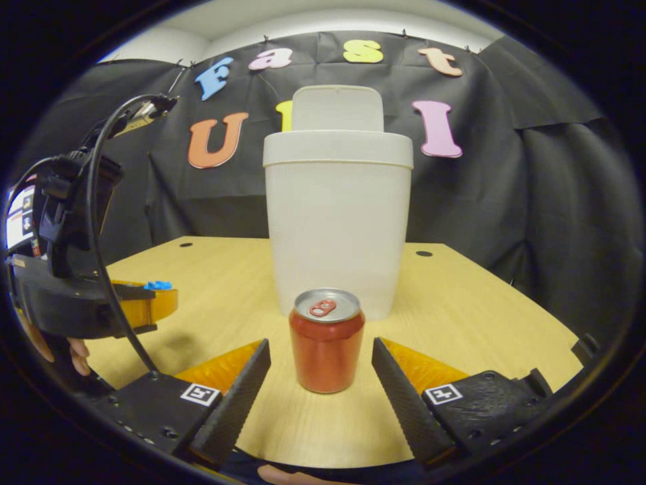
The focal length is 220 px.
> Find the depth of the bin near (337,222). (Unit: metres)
0.266m.
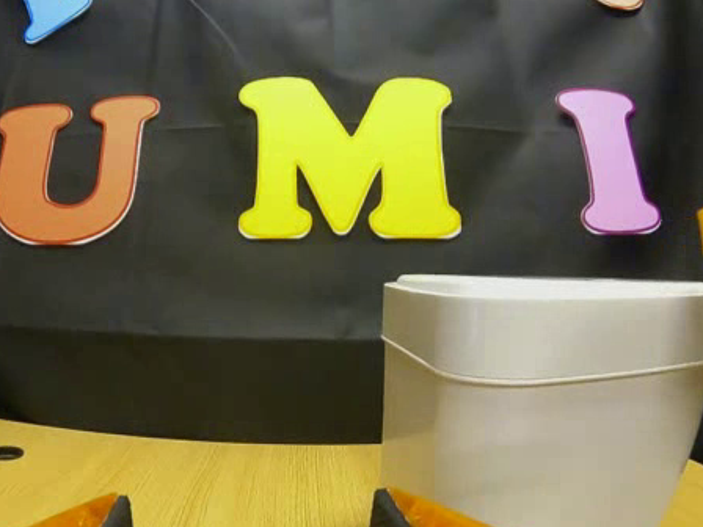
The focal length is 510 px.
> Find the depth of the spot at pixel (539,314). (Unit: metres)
0.240m.
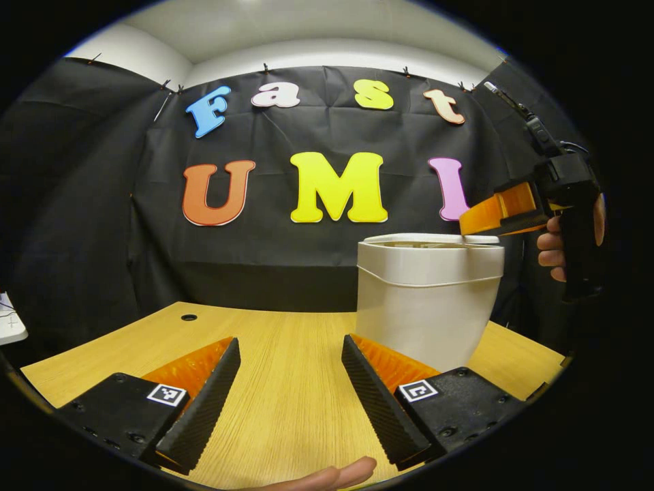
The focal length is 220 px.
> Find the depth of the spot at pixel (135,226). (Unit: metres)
0.630m.
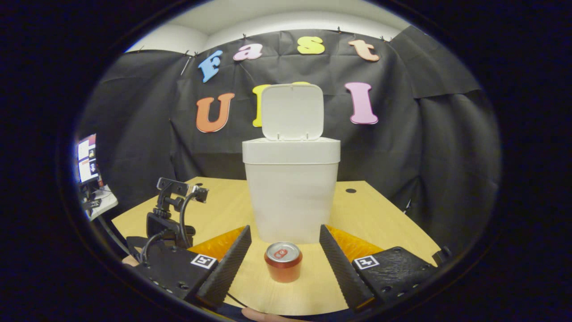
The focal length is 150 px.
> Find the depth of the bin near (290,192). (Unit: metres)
0.283m.
